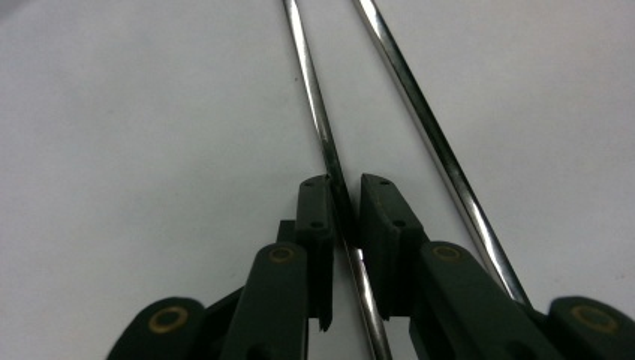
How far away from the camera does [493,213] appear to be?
11.0cm

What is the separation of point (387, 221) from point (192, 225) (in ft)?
0.223

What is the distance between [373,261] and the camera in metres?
0.081

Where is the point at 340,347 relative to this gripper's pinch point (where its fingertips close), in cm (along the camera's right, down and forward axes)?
(-0.1, 5.1, 0.0)

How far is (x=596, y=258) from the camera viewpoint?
11.3cm

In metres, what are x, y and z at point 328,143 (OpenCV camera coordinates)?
(0.004, -0.012, 0.107)

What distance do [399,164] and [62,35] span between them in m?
0.115

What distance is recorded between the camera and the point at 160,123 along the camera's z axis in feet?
0.346

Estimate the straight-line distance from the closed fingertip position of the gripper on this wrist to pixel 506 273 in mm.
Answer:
63

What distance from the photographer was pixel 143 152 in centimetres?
10.6

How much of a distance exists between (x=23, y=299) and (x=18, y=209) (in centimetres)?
3.1

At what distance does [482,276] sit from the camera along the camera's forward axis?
2.38 inches

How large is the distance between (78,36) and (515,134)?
14.5 cm

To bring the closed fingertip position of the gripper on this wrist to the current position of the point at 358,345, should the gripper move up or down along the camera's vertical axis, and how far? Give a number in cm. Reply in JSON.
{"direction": "down", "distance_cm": 5.1}

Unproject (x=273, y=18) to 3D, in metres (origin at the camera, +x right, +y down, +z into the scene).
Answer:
(-0.014, -0.051, 0.103)

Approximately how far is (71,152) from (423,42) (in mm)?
120

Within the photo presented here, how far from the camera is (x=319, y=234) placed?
2.77 inches

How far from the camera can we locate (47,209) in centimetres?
10.7

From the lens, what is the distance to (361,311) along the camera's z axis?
0.112m

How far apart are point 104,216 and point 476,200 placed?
0.126 meters

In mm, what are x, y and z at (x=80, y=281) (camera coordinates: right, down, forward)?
(-81, 34, 110)

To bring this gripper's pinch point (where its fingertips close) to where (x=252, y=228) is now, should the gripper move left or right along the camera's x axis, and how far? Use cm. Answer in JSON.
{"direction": "left", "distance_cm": 3.1}
